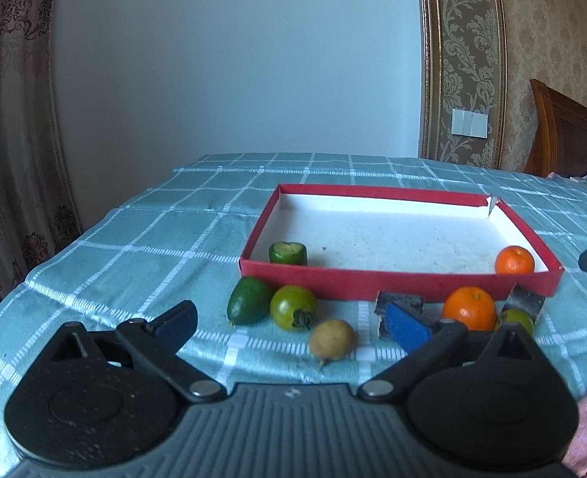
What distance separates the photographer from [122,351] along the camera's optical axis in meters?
0.083

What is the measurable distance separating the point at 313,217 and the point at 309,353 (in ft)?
0.690

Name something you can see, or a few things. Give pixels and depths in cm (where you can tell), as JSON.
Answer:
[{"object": "wooden headboard", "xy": [569, 139]}, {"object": "small orange", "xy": [514, 261], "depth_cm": 22.1}, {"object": "brown round fruit", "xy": [332, 341], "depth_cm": 17.1}, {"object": "shallow red box", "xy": [380, 286]}, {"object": "green persimmon", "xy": [294, 308], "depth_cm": 19.4}, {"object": "dark green avocado-like fruit", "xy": [247, 300], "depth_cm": 20.6}]

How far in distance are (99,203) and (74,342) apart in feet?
3.351

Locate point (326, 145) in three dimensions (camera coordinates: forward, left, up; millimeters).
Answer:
(892, -105, 292)

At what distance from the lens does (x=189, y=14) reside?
2.155 feet

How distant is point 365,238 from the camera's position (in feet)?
1.053

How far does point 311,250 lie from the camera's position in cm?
30.1

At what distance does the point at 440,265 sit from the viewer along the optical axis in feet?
0.893

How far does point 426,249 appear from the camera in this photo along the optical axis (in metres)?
0.300

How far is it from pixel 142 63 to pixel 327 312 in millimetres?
913

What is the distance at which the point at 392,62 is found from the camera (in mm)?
768

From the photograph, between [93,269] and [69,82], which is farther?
[69,82]

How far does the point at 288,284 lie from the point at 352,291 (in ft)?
0.164

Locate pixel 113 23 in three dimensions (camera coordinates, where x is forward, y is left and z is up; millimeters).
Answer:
(612, 577, 683)

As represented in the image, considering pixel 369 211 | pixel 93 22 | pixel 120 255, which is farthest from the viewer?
pixel 93 22

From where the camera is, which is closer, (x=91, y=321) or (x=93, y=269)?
(x=91, y=321)

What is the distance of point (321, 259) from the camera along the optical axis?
286 millimetres
